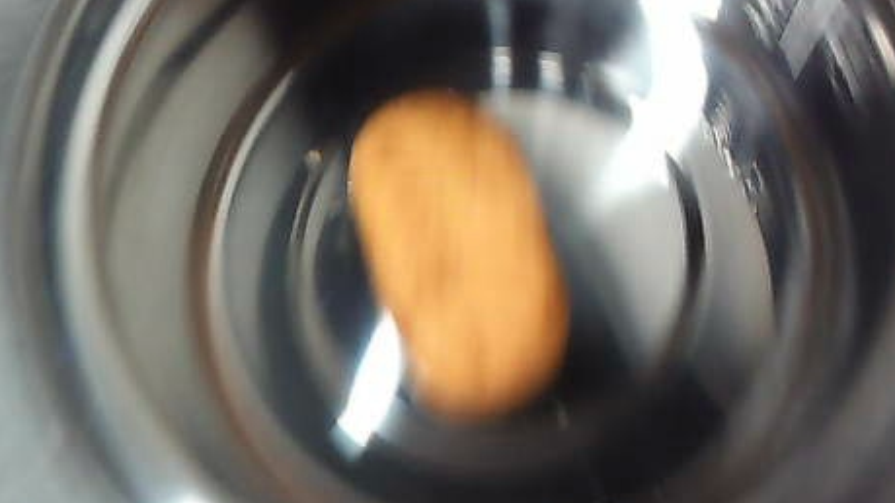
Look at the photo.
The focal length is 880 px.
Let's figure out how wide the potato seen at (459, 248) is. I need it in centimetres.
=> Approximately 5.1 cm
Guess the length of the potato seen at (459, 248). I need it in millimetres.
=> Approximately 99 mm
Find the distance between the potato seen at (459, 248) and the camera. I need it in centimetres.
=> Approximately 23.8 cm
